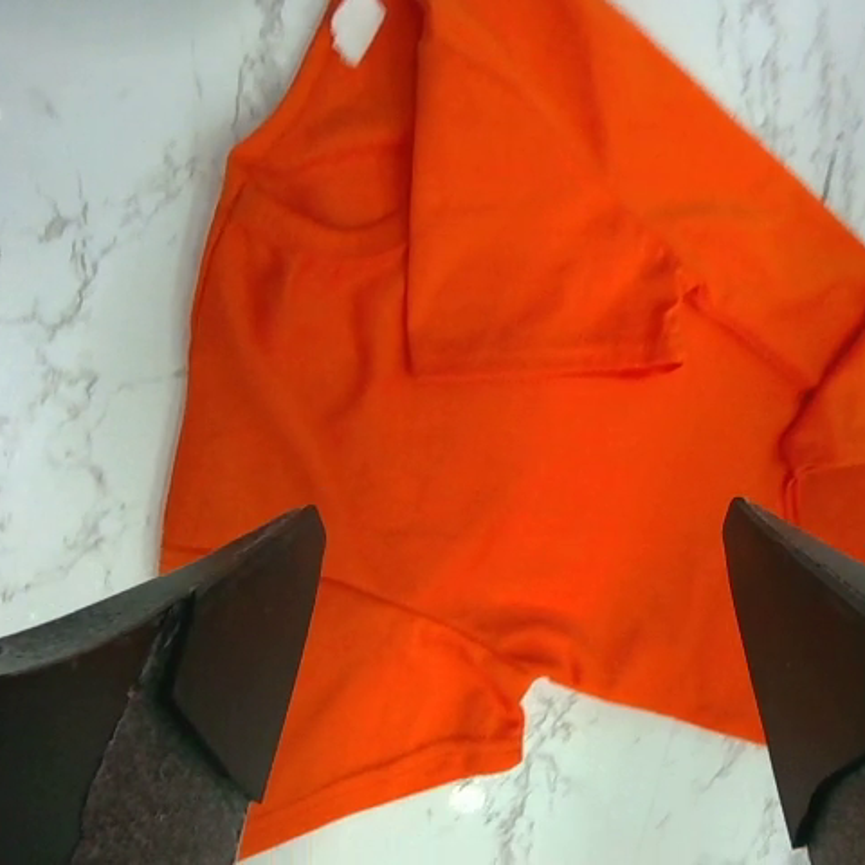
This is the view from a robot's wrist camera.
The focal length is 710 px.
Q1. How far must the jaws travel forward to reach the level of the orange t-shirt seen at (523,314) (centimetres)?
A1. 17.7 centimetres in the pointing direction.

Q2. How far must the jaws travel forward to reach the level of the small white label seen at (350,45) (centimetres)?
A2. 22.3 centimetres in the pointing direction.

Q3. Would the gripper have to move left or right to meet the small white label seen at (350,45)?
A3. Hmm, left.

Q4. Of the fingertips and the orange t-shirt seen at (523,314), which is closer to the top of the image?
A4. The orange t-shirt seen at (523,314) is nearer the top of the image than the fingertips.

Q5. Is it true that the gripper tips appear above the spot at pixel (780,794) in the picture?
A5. Yes.

